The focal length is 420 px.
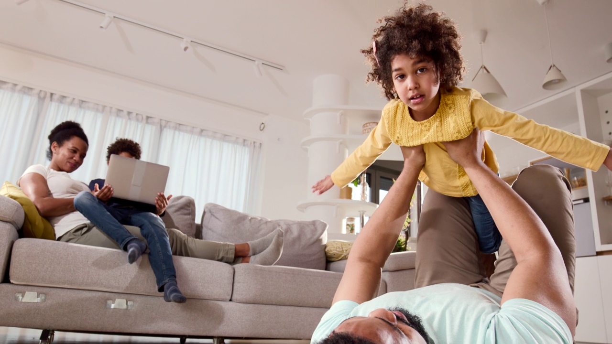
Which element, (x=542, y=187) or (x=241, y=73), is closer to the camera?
(x=542, y=187)

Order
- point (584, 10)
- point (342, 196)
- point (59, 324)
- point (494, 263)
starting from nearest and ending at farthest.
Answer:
1. point (494, 263)
2. point (59, 324)
3. point (584, 10)
4. point (342, 196)

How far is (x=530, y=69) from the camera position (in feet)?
14.3

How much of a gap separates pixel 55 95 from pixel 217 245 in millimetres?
3578

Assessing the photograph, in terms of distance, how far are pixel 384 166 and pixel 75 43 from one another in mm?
4770

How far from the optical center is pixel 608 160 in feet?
3.88

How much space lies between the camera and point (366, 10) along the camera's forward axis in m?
3.63

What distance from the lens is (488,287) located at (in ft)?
3.48

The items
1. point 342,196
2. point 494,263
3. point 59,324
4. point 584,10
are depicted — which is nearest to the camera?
point 494,263

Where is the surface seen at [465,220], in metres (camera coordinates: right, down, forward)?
(0.47, 0.15, 1.25)

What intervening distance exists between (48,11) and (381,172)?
16.6ft

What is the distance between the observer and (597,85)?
14.3 ft

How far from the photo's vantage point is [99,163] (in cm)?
471

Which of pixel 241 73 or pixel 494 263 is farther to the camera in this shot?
pixel 241 73

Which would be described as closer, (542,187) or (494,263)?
(542,187)

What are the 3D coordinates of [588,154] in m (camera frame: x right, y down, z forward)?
(0.79, -0.05, 1.18)

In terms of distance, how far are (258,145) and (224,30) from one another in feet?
6.94

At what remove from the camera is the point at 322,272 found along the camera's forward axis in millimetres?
2422

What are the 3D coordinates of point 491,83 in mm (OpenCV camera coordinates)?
(1563, -746, 3543)

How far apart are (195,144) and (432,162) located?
4.58 meters

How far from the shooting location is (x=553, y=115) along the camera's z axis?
200 inches

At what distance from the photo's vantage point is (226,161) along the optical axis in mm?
5641

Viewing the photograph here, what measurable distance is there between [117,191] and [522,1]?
3323 mm
